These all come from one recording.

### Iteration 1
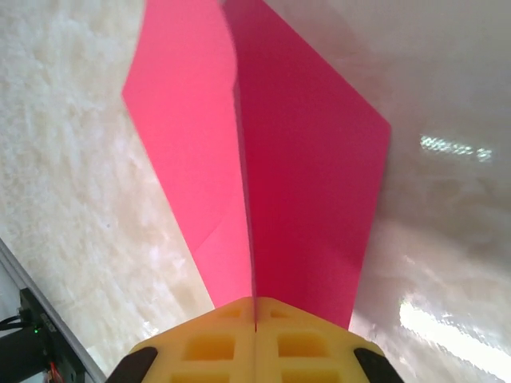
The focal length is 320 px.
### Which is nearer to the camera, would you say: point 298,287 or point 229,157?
point 298,287

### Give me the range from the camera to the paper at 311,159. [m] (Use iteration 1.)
0.131 metres


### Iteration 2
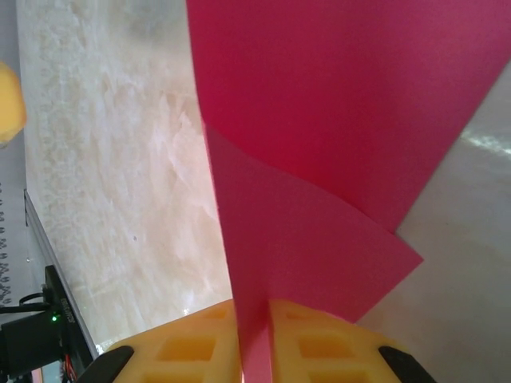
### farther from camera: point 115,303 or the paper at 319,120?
point 115,303

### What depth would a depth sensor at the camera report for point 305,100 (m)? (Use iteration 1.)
0.130 metres

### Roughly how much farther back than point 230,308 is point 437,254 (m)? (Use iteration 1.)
0.029 metres

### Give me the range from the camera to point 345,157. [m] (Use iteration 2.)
0.088 metres

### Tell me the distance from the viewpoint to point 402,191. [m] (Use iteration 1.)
0.115 metres

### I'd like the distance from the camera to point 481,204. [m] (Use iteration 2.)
0.067 metres

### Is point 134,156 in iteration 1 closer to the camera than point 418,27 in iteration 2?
no

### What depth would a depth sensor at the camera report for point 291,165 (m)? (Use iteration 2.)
0.102 metres

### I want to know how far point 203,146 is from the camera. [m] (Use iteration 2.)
0.138 metres

